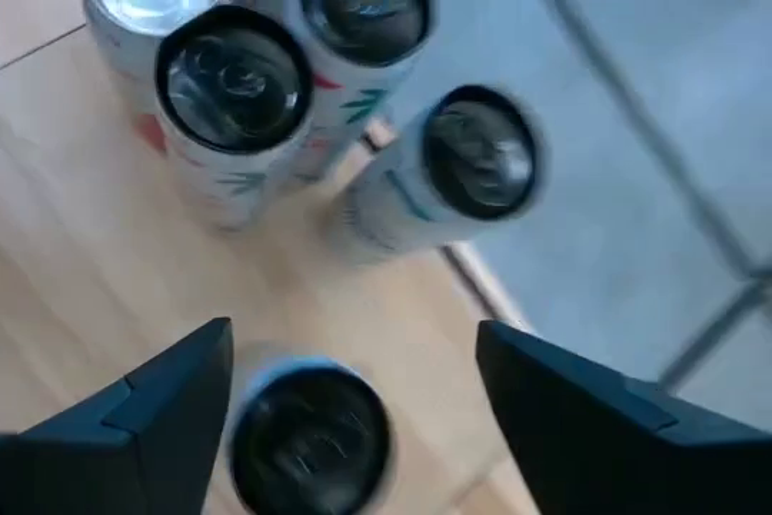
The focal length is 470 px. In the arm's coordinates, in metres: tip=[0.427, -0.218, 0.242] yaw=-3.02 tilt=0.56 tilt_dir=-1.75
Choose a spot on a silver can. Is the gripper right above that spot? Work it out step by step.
Silver can: pixel (233, 79)
Going straight down, the gripper lands at: (284, 339)
Gap right in the picture ≈ -0.035 m
Gap up in the picture ≈ 0.090 m
Picture right, in the arm's axes = (cos(yaw), sin(yaw)) = (cos(-3.02), sin(-3.02)) = (-0.993, -0.121)
Picture up, in the arm's axes = (-sin(yaw), cos(yaw)) = (0.121, -0.993)
Move = gap right * picture right + gap up * picture up = -0.035 * (-0.993, -0.121) + 0.090 * (0.121, -0.993) = (0.046, -0.085) m
Goal = tip + move = (0.427, -0.218) + (0.046, -0.085) = (0.473, -0.303) m
Length of the move = sqrt(0.046^2 + (-0.085)^2) = 0.097 m
Lined up (within 0.02 m)? 0.097 >= 0.02, so no
